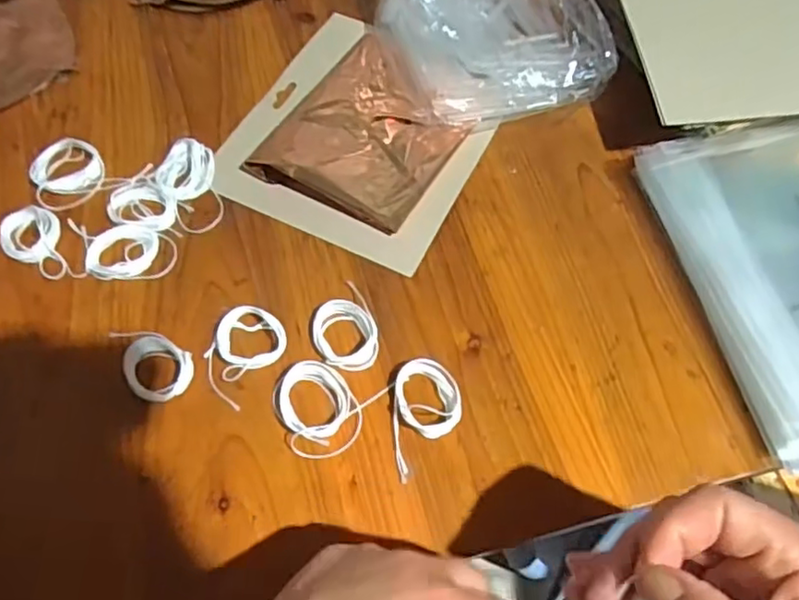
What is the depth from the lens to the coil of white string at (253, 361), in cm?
36.4
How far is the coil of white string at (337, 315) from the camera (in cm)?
37.1
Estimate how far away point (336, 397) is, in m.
0.343
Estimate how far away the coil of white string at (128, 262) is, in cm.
39.6
